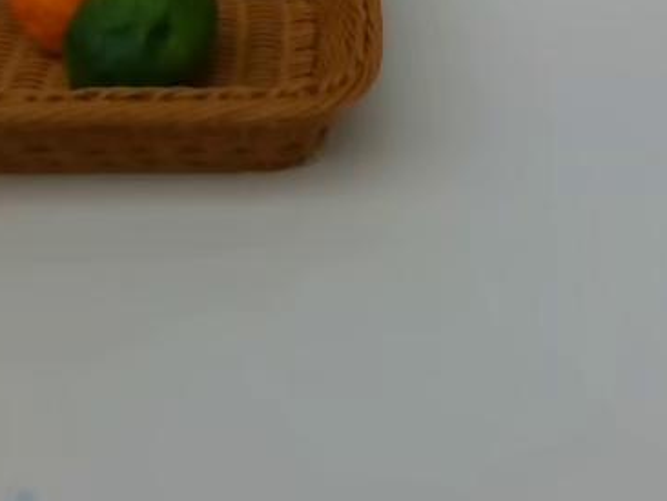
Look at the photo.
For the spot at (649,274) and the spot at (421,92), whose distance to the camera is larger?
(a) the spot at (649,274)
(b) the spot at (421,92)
(b)
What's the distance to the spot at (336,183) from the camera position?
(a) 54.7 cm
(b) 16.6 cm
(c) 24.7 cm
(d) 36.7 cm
(a)
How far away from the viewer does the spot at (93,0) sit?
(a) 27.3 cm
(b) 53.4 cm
(b)
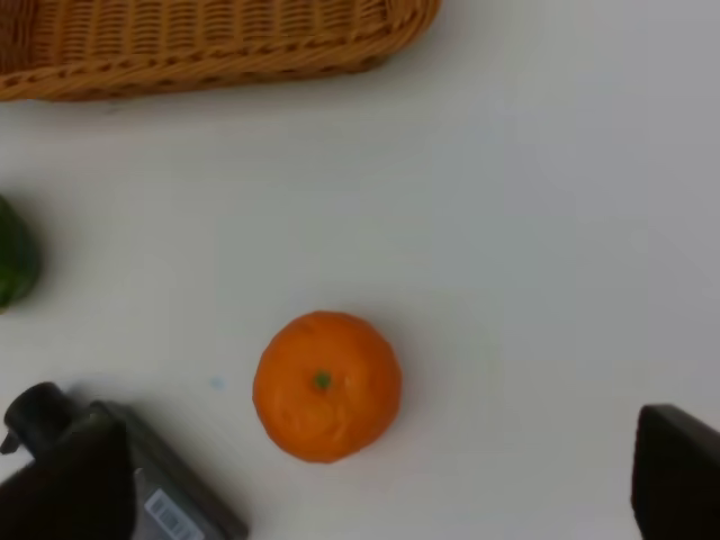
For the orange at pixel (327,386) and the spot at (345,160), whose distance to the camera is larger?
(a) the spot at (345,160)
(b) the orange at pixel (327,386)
(a)
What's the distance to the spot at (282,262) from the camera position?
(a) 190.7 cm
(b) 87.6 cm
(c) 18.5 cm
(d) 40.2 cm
(d)
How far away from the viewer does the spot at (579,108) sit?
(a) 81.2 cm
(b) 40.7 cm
(b)
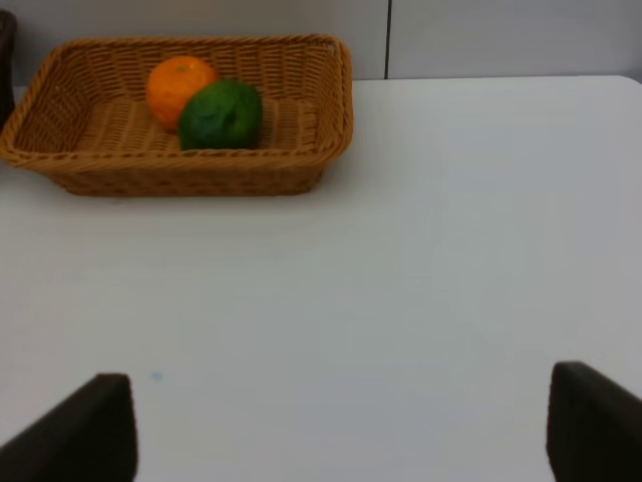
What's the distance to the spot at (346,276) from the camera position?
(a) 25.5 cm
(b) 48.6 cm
(b)
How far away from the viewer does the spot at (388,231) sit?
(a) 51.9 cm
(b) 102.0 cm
(a)
